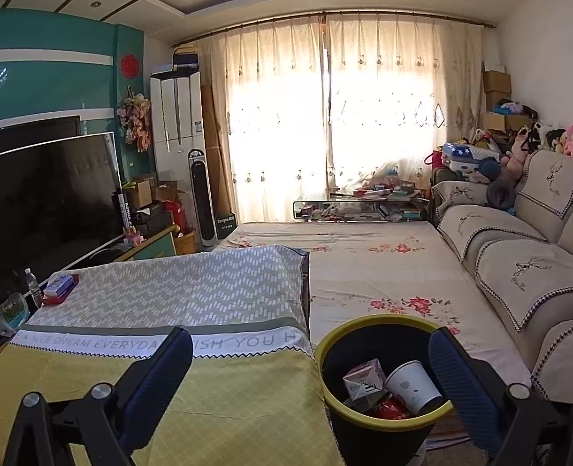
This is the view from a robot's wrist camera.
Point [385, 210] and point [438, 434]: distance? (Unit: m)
around 2.106m
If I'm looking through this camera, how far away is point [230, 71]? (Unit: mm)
around 2750mm
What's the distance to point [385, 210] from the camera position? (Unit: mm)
around 2566mm
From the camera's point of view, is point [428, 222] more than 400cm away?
no
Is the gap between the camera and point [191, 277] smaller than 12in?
no
